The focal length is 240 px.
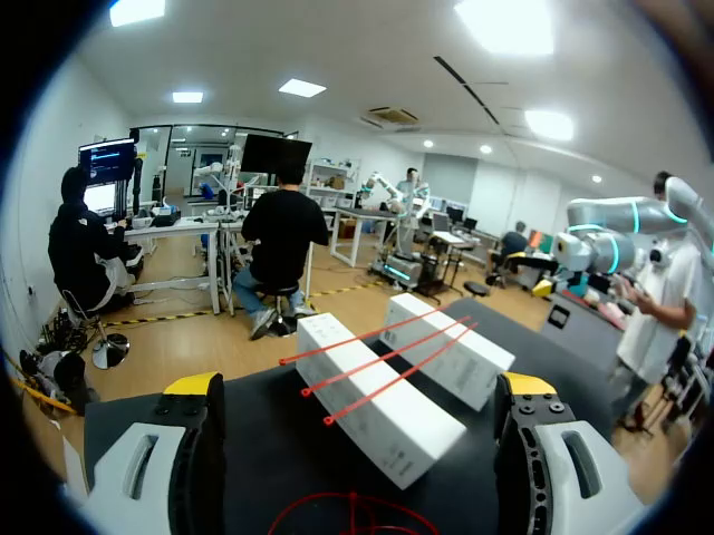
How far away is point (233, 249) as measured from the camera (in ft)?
8.484

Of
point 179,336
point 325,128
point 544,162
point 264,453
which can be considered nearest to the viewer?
point 264,453

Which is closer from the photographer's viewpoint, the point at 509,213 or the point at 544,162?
the point at 544,162

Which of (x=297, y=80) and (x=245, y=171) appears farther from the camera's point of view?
(x=297, y=80)

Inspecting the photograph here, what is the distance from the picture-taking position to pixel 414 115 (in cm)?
336.0

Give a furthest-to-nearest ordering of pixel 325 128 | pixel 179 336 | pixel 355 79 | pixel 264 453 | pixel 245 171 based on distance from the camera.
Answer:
pixel 325 128, pixel 355 79, pixel 245 171, pixel 179 336, pixel 264 453

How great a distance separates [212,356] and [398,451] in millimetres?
1485

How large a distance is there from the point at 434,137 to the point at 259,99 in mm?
3473

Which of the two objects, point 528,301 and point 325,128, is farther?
point 325,128

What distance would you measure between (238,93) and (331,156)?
244.6 centimetres

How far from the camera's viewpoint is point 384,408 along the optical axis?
0.741 ft

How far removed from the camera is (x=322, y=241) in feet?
5.230

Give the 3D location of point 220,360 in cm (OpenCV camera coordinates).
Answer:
(-89.8, 53.9, 123.4)

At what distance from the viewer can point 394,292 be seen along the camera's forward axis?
2.761 meters

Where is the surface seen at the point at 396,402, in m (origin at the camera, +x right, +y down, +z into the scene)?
(0.038, 0.143, 0.236)

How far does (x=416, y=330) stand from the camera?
44.9 centimetres

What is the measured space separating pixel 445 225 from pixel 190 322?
2790mm

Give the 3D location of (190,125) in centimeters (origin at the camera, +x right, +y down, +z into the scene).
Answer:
(-381.9, -334.5, 337.8)

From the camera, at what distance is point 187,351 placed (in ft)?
3.920

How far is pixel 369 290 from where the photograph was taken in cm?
269.0

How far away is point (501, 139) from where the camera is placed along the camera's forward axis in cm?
296.7

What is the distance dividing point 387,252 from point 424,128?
280.7cm

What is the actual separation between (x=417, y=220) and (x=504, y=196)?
2.797 m
